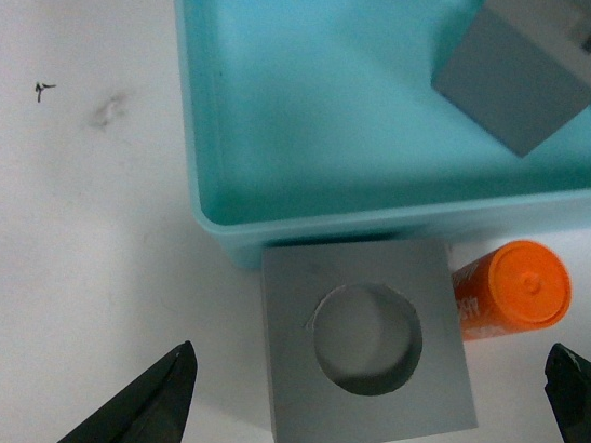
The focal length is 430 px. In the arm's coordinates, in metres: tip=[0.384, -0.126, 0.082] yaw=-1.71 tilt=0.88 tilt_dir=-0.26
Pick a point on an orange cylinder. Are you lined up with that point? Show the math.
Orange cylinder: pixel (513, 291)
Going straight down, the gripper lands at: (310, 375)
Error right in the picture ≈ 0.098 m
Error up in the picture ≈ 0.042 m
Picture right, in the arm's axes = (cos(yaw), sin(yaw)) = (cos(-1.71), sin(-1.71)) = (-0.139, -0.990)
Picture up, in the arm's axes = (-sin(yaw), cos(yaw)) = (0.990, -0.139)
Move = error right · picture right + error up · picture up = 0.098 · (-0.139, -0.990) + 0.042 · (0.990, -0.139) = (0.028, -0.103) m
Target = tip + move = (0.384, -0.126) + (0.028, -0.103) = (0.412, -0.229) m
Distance to move = √(0.028² + (-0.103)²) = 0.107 m
Lined up (within 0.02 m)? 0.107 ≥ 0.02, so no
